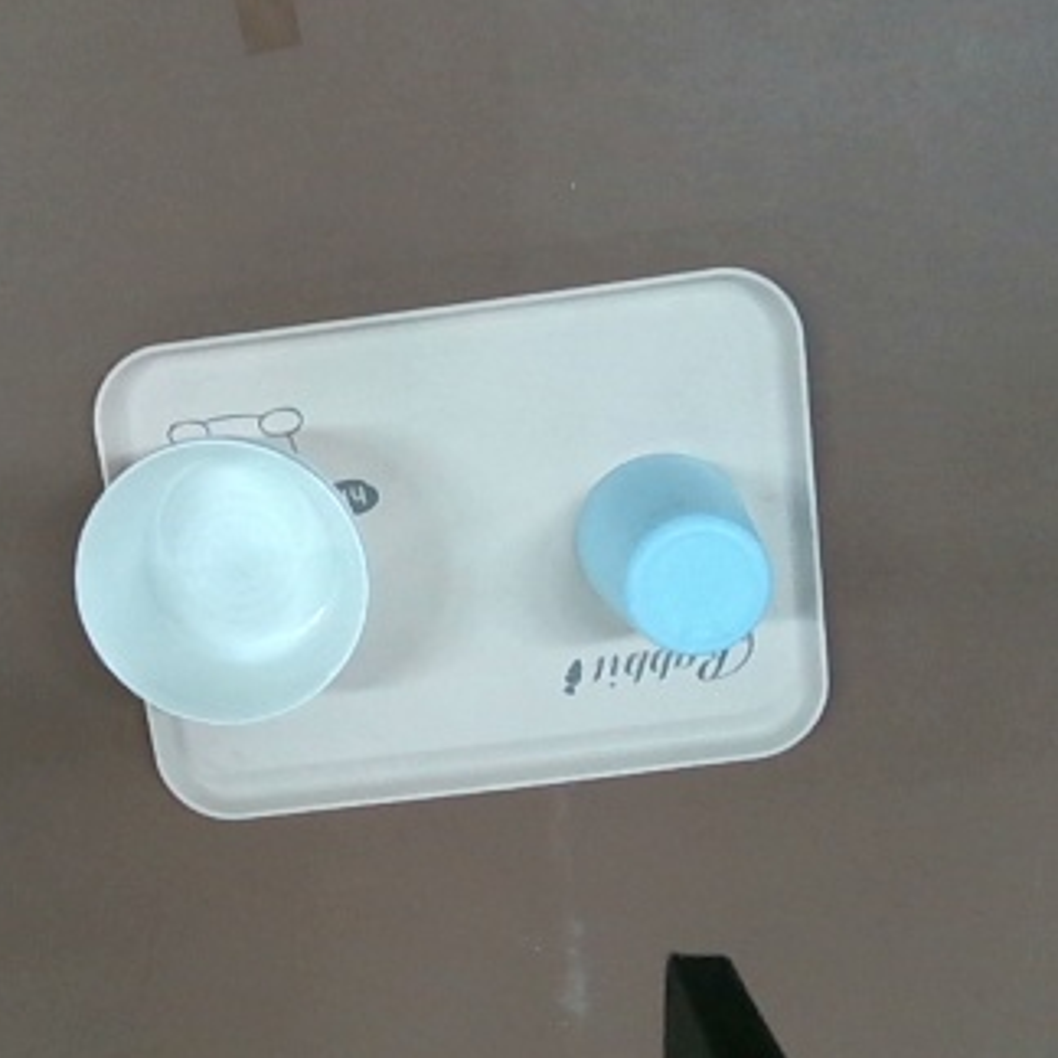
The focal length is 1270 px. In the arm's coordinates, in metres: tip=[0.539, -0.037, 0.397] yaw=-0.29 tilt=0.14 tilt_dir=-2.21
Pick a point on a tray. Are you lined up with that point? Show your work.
Tray: at (465, 426)
Spot straight below the gripper: (396, 443)
Offset right in the image: about 0.030 m
Offset up in the image: about 0.007 m
Image right, in the arm's axes = (cos(yaw), sin(yaw)) = (cos(-0.29), sin(-0.29)) = (0.958, -0.286)
Image up, in the arm's axes = (-sin(yaw), cos(yaw)) = (0.286, 0.958)
Move = offset right * image right + offset up * image up = 0.030 * (0.958, -0.286) + 0.007 * (0.286, 0.958) = (0.031, -0.002) m
Goal = tip + move = (0.539, -0.037) + (0.031, -0.002) = (0.570, -0.039) m
Distance to move = sqrt(0.031^2 + (-0.002)^2) = 0.031 m
Lined up (within 0.02 m)? 0.031 >= 0.02, so no
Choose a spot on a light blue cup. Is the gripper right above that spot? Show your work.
Light blue cup: at (667, 537)
Spot straight below the gripper: (396, 443)
Offset right in the image: about 0.103 m
Offset up in the image: about -0.020 m
Image right, in the arm's axes = (cos(yaw), sin(yaw)) = (cos(-0.29), sin(-0.29)) = (0.958, -0.286)
Image up, in the arm's axes = (-sin(yaw), cos(yaw)) = (0.286, 0.958)
Move = offset right * image right + offset up * image up = 0.103 * (0.958, -0.286) + (-0.020) * (0.286, 0.958) = (0.093, -0.049) m
Goal = tip + move = (0.539, -0.037) + (0.093, -0.049) = (0.632, -0.086) m
Distance to move = sqrt(0.093^2 + (-0.049)^2) = 0.105 m
Lined up (within 0.02 m)? 0.105 >= 0.02, so no
